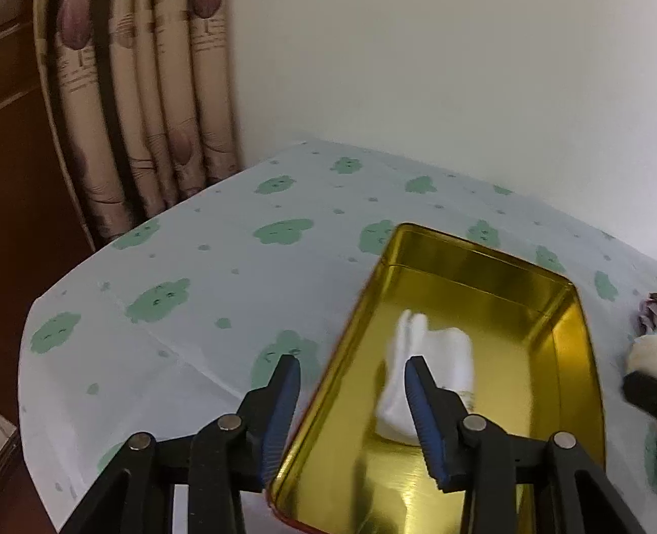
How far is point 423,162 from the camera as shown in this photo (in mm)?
492

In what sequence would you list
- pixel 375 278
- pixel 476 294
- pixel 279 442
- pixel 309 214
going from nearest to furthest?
pixel 279 442 < pixel 375 278 < pixel 476 294 < pixel 309 214

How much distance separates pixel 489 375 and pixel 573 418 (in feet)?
0.255

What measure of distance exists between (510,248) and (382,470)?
11.69 inches

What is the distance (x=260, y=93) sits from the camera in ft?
1.919

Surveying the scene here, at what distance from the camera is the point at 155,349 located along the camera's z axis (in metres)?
0.226

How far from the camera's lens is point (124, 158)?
50.9 centimetres

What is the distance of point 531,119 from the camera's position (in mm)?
353

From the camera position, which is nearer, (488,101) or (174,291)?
(174,291)

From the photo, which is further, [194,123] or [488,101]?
[194,123]

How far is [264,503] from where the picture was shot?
14.5cm

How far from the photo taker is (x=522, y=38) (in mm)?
285

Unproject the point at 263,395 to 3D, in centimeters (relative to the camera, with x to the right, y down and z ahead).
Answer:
(-2.0, 3.9, 8.8)

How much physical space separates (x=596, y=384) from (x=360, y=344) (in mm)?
175

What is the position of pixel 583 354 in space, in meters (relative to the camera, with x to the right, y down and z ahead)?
(0.183, 0.062, 0.163)

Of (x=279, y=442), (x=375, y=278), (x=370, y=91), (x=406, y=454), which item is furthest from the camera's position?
(x=370, y=91)

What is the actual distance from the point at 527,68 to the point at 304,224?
38.9 centimetres

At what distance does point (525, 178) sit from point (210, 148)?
64.7 centimetres

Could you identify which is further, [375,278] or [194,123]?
[194,123]

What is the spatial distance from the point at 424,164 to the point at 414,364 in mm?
450

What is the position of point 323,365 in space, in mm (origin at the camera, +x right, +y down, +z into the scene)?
(-4, 72, 221)

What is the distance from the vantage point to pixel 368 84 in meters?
0.463

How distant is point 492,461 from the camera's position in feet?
0.176
